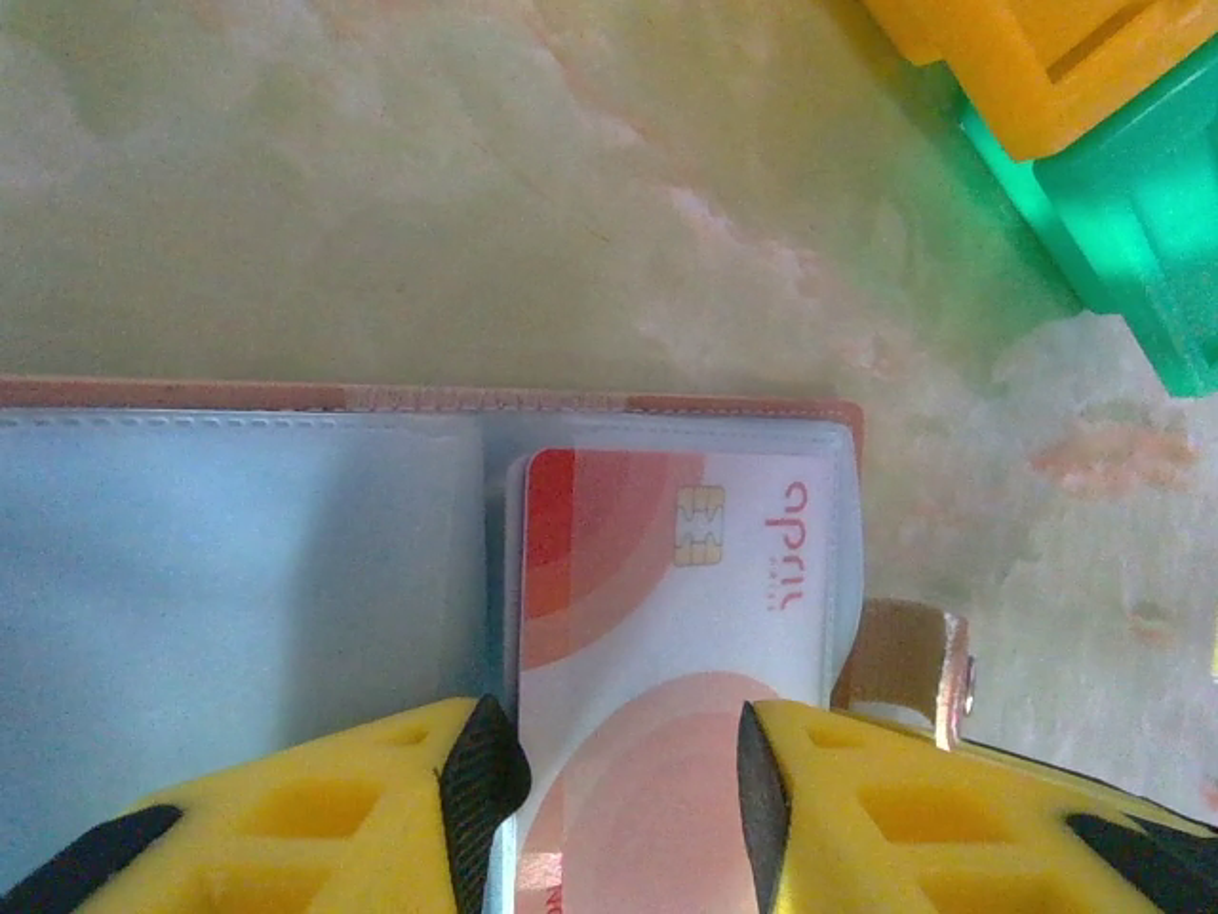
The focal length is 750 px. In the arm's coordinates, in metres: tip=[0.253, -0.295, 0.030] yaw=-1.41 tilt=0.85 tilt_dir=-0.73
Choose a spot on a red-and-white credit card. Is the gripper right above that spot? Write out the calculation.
Red-and-white credit card: pixel (667, 572)
Spot straight below the gripper: (608, 686)
Gap right in the picture ≈ 0.009 m
Gap up in the picture ≈ 0.015 m
Picture right, in the arm's axes = (cos(yaw), sin(yaw)) = (cos(-1.41), sin(-1.41)) = (0.160, -0.987)
Picture up, in the arm's axes = (-sin(yaw), cos(yaw)) = (0.987, 0.160)
Move = gap right × picture right + gap up × picture up = 0.009 × (0.160, -0.987) + 0.015 × (0.987, 0.160) = (0.016, -0.006) m
Goal = tip + move = (0.253, -0.295) + (0.016, -0.006) = (0.269, -0.301) m
Length of the move = √(0.016² + (-0.006)²) = 0.017 m
Lined up (within 0.02 m)? 0.017 < 0.02, so yes
